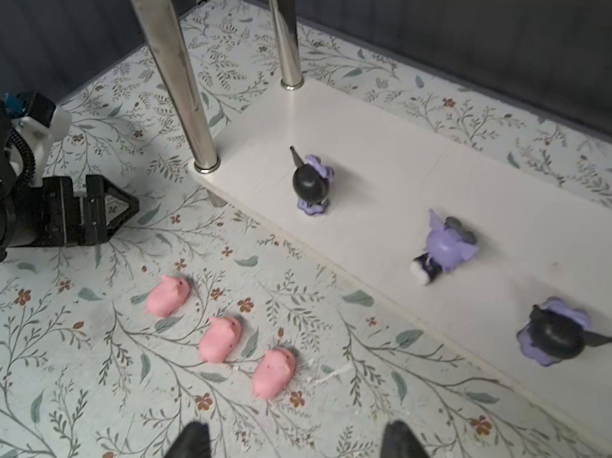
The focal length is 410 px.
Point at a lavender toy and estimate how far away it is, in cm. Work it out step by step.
Pixel: (450, 244)
Edges: (438, 275), (457, 220)
Size in pixels = sqrt((457 - 438)**2 + (275 - 220)**2) = 58 px
True size ~ 4.8 cm
Distance from the camera = focal length * true size / size in pixels = 410 * 4.8 / 58 = 33.9 cm
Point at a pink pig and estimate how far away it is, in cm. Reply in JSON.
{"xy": [168, 295], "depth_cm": 42.6}
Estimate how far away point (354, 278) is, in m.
0.38
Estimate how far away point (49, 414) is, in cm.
39.3
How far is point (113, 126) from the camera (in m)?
0.62
